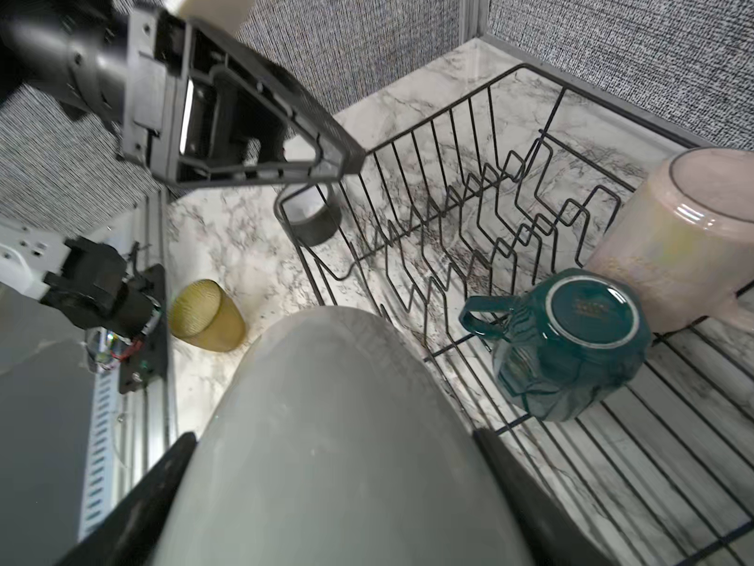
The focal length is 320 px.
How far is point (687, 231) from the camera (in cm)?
21.1
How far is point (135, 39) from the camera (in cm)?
15.5
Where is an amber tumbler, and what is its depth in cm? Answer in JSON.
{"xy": [206, 315], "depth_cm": 39.1}
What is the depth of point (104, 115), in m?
0.178
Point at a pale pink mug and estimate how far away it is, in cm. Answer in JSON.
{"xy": [686, 236], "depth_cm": 21.1}
